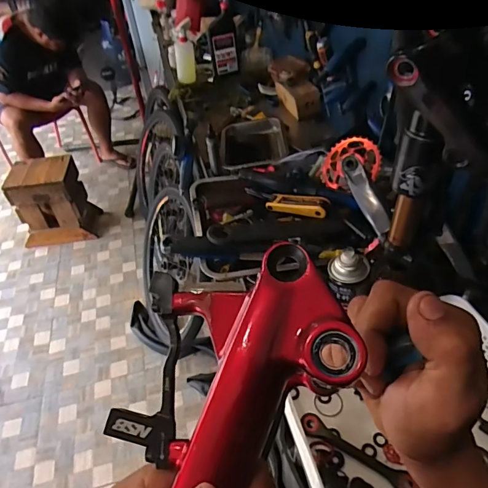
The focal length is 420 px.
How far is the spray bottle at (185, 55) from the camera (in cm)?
162.3
